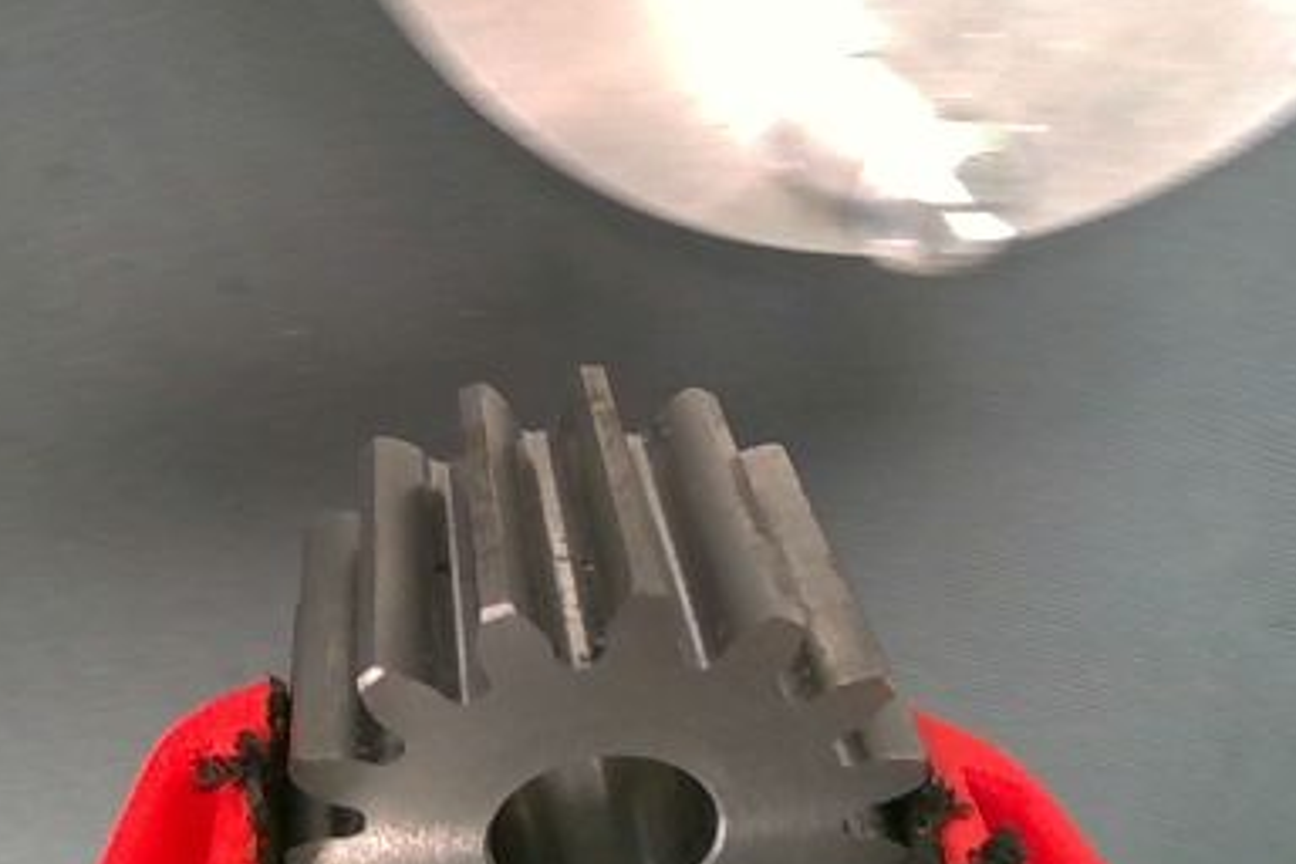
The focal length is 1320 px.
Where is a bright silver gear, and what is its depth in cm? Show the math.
Location: (602, 737)
Edges: (298, 836), (838, 581)
Apparent span = √((838 − 298)² + (836 − 581)²) = 597 px
Real span ≈ 3.9 cm
Distance from the camera = focal length × real span / apparent span = 1320 × 3.9 / 597 = 8.6 cm
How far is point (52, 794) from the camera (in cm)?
17.2
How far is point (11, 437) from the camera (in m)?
0.14
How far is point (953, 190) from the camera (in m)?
0.14
